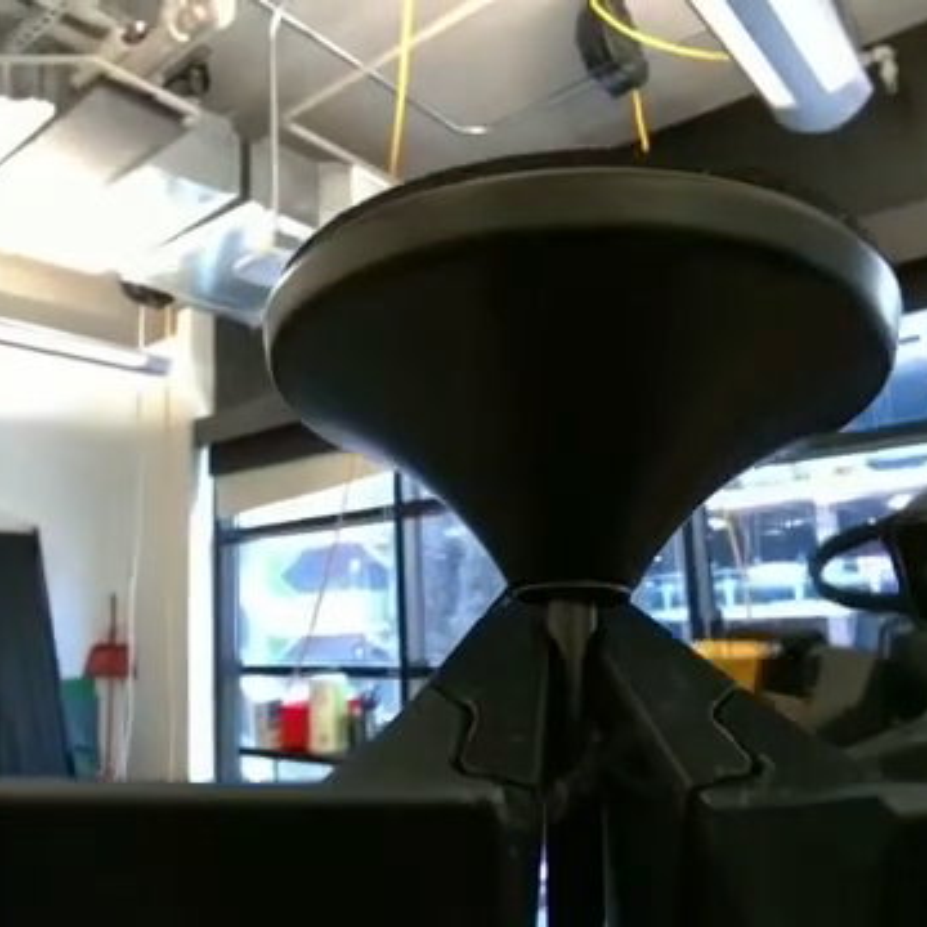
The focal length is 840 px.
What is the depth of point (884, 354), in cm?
10.2
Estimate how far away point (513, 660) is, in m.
0.080
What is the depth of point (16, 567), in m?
4.804
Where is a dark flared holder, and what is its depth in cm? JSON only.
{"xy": [585, 336], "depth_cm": 8.9}
